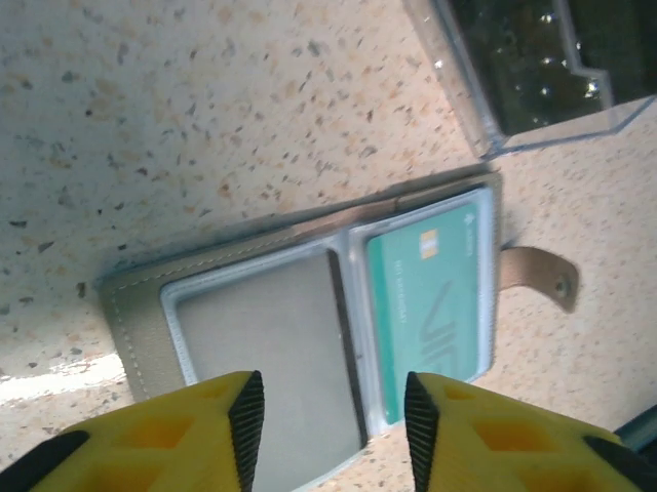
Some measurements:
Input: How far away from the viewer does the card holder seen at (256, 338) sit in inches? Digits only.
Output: 5.4
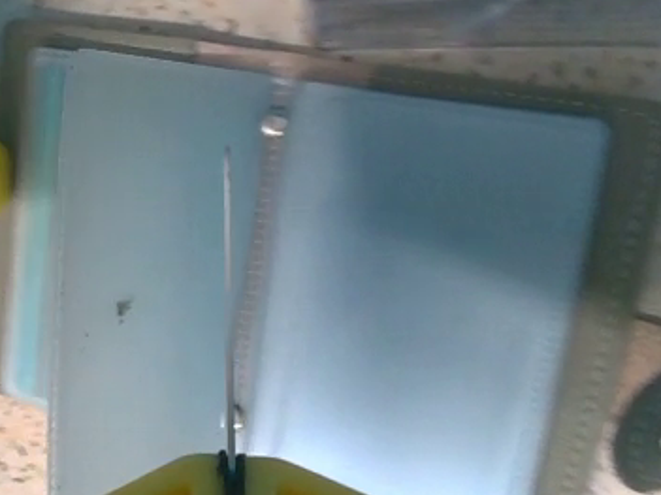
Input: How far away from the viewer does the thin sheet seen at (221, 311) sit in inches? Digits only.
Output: 7.1
